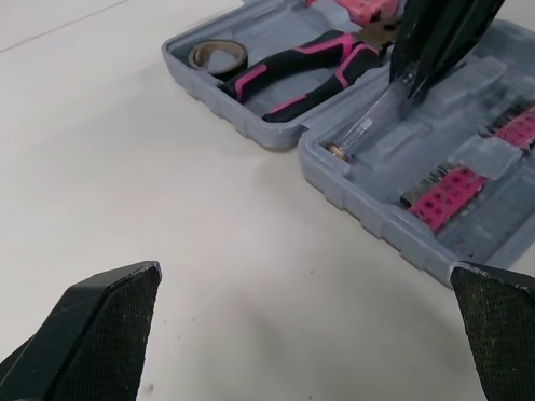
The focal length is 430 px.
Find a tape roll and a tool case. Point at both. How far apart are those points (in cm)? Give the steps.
Tape roll: pixel (200, 54), depth: about 29.1 cm
Tool case: pixel (517, 65), depth: about 28.1 cm
Gap across the image: about 21.3 cm
Depth gap = 29.1 - 28.1 = 1.0 cm
Distance = sqrt(gap across the image^2 + depth gap^2) = sqrt(21.3^2 + 1.0^2) = 21.3 cm
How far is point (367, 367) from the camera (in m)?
0.178
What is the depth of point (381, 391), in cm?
17.3
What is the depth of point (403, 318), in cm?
19.1
